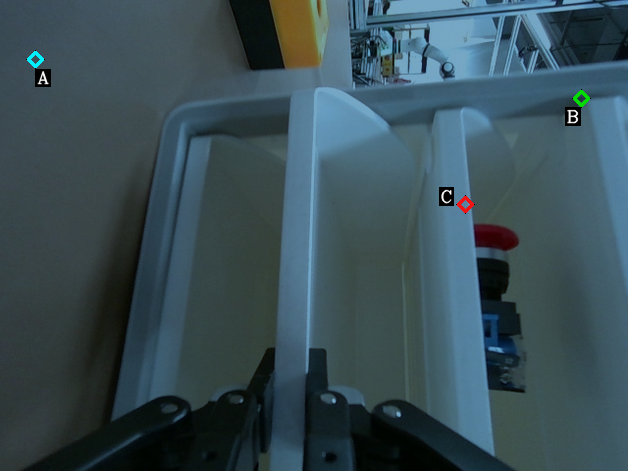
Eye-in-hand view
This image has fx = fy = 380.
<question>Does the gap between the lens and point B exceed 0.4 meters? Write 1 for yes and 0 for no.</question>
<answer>0</answer>
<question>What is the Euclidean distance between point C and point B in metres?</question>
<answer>Roughly 0.083 meters.</answer>
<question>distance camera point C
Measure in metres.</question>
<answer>Maybe 0.168 meters.</answer>
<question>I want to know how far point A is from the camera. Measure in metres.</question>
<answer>Roughly 0.133 meters.</answer>
